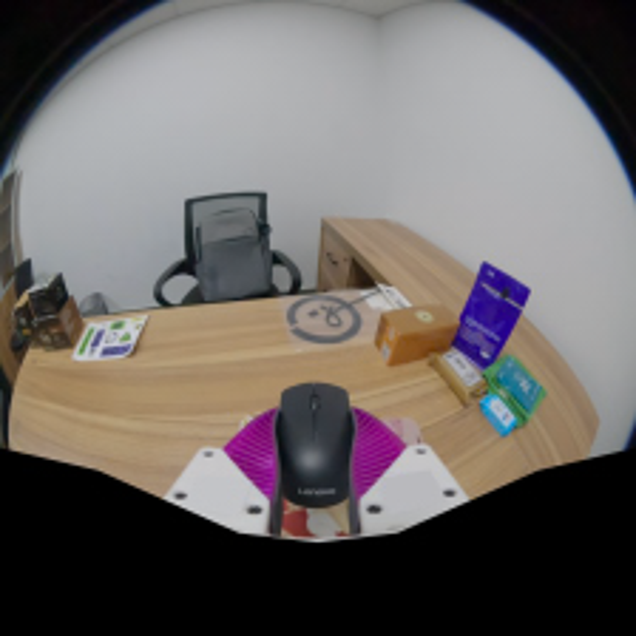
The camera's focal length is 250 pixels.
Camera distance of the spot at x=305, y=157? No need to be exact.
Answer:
1.32 metres
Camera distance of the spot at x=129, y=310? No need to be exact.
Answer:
1.52 metres
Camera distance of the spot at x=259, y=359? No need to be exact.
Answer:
0.42 metres
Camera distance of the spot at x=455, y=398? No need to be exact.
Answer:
0.37 metres
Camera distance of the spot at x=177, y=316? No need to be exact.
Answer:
0.49 metres
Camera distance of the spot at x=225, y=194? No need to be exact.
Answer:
1.05 metres
